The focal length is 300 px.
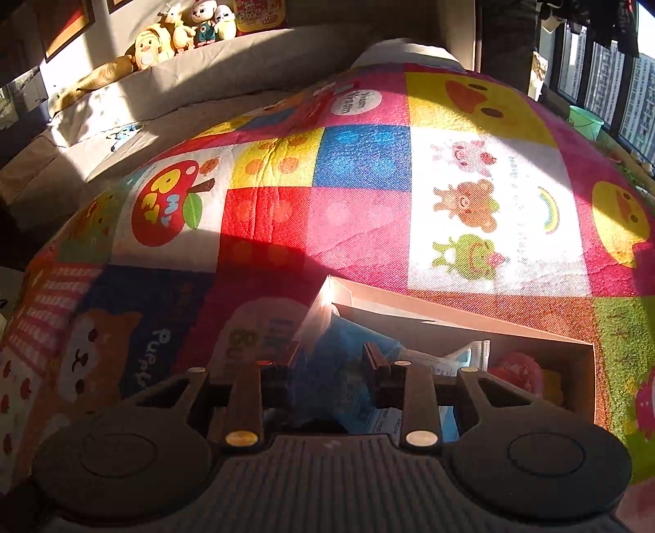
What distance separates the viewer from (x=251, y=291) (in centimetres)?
29.7

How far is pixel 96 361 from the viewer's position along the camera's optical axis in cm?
25.1

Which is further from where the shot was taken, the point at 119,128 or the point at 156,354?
the point at 119,128

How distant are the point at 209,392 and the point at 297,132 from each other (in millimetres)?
353

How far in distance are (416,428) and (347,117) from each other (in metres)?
0.363

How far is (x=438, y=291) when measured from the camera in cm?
27.1

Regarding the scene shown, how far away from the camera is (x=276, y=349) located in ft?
0.825

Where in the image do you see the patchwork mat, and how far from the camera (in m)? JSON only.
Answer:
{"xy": [360, 160], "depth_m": 0.303}

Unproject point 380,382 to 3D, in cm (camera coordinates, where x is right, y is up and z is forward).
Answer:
(1.6, -3.5, 9.7)

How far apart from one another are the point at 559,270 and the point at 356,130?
270 millimetres

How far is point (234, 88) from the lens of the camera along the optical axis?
3.655 feet

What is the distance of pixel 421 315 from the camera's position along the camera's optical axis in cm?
18.9

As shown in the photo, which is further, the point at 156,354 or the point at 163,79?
the point at 163,79

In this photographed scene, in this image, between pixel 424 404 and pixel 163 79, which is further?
pixel 163 79

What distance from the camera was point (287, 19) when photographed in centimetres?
101.3

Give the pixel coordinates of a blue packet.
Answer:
[352,330]

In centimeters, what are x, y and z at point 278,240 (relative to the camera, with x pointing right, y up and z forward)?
(-5.3, 3.7, 30.8)

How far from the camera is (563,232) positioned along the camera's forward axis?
0.256 meters

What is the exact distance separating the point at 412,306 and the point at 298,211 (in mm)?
166
